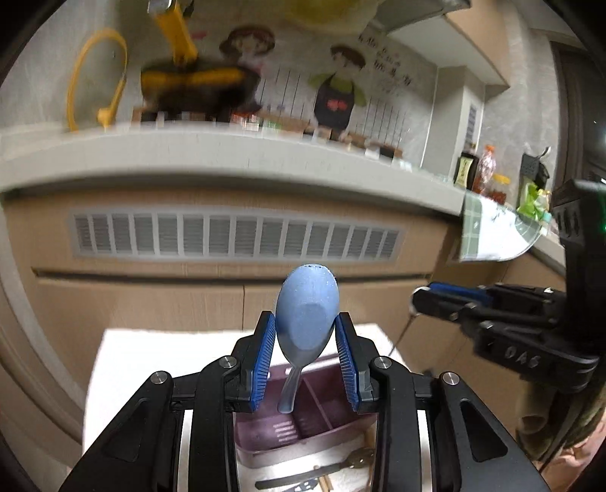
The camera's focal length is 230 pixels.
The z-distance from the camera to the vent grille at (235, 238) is 12.6 in.
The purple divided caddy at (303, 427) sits 9.3 in from the camera.
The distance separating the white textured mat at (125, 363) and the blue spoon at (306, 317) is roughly 13.6 in.
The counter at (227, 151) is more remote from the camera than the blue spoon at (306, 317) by 5.0 in.
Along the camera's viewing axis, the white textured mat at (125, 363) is 10.2 in out.
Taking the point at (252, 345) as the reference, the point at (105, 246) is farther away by 6.2 in.
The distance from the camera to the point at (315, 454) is 8.6 in.
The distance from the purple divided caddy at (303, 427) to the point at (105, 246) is 14.7 in.
